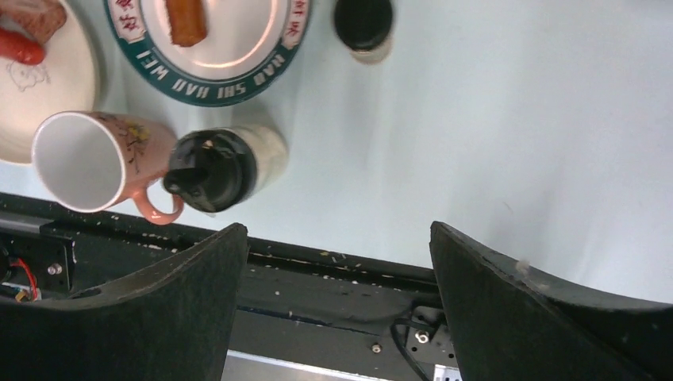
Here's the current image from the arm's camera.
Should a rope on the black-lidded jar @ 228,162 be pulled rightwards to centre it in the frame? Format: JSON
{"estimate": "yes"}
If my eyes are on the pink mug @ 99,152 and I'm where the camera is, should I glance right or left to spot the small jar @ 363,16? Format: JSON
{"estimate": "right"}
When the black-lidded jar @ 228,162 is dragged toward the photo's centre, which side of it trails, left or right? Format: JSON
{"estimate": "left"}
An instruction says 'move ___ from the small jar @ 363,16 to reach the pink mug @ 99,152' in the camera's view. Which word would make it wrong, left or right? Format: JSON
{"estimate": "right"}
